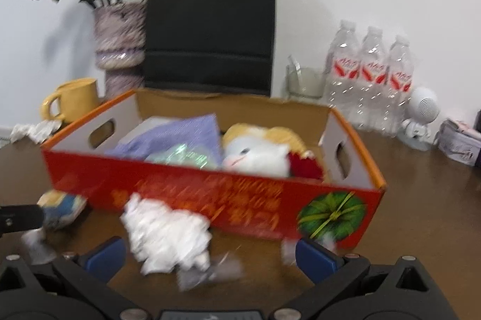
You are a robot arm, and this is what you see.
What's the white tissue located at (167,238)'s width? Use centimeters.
6.5 cm

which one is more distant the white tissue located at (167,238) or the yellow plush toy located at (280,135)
the yellow plush toy

